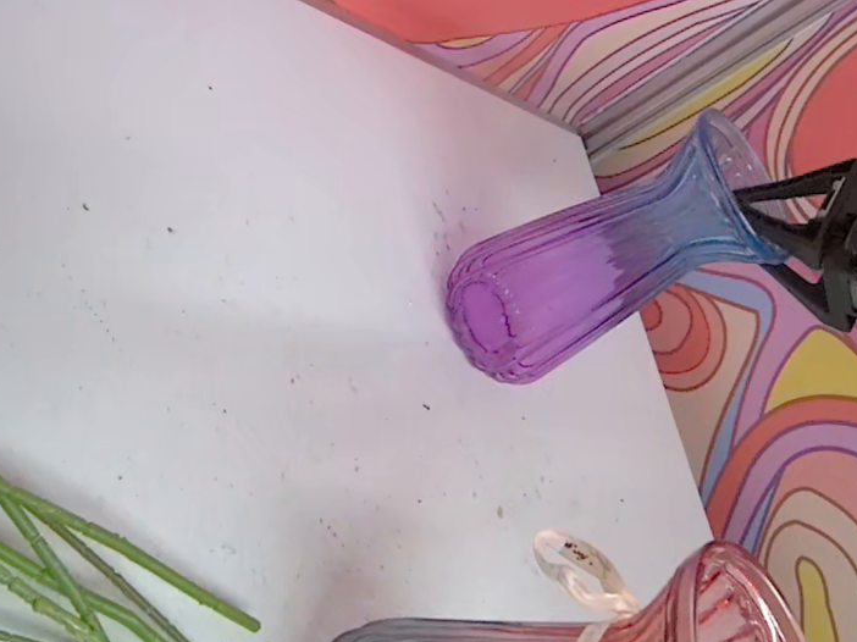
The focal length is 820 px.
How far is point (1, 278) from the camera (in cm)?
38.3
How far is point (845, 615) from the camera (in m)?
0.74
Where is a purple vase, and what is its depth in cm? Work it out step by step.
Location: (557, 280)
Opposite edges: (450, 328), (765, 174)
Size in the image = √((765 − 450)² + (328 − 174)²) = 351 px
Real size ≈ 23.0 cm
Distance = focal length × real size ÷ size in the image = 820 × 23.0 ÷ 351 = 53.7 cm
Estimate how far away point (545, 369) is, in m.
0.60
